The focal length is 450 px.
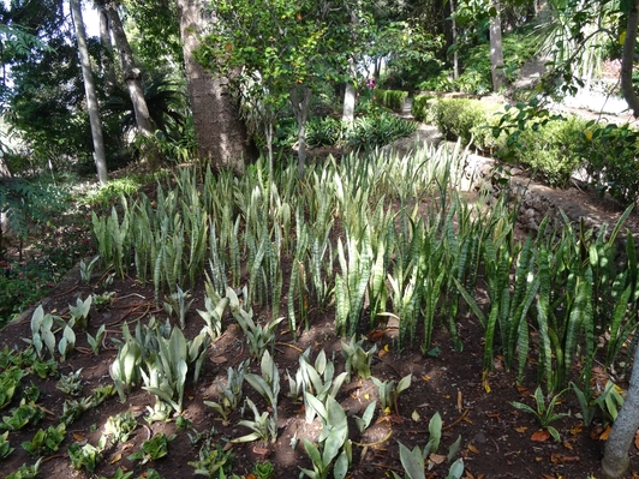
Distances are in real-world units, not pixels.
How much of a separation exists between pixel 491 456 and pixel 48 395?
6.45 feet

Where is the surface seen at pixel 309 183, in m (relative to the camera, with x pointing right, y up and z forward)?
(-0.09, 0.51, 4.08)

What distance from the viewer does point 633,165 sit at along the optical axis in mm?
3239

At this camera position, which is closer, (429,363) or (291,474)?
(291,474)

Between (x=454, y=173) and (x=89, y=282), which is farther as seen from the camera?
(x=454, y=173)

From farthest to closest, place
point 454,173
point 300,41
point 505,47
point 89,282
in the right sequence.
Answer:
point 505,47
point 454,173
point 300,41
point 89,282

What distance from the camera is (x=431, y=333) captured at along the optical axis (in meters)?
2.16

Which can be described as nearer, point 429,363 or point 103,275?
point 429,363

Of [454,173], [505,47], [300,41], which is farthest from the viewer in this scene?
[505,47]

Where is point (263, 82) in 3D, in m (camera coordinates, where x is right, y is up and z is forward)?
(-0.50, 1.40, 4.01)

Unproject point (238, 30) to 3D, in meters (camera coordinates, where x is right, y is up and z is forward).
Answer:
(-0.68, 1.75, 3.78)

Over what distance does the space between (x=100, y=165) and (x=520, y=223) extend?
19.7ft

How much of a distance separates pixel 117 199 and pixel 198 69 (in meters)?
1.86

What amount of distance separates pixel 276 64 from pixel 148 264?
188 centimetres

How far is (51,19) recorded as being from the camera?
1020 cm

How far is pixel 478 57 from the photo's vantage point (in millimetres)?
14827

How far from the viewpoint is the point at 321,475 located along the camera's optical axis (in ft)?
4.91

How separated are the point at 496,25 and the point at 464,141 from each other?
5969mm

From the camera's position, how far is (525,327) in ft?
5.67

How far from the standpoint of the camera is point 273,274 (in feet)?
7.98

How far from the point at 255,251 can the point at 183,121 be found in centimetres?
857

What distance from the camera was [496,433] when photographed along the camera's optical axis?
1662 mm

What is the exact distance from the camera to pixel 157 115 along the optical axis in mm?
9649
